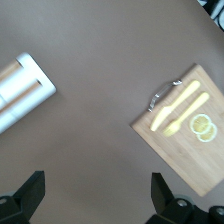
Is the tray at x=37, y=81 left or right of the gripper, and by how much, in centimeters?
Left: 12.8 centimeters
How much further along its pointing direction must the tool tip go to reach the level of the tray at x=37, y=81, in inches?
7.6 inches
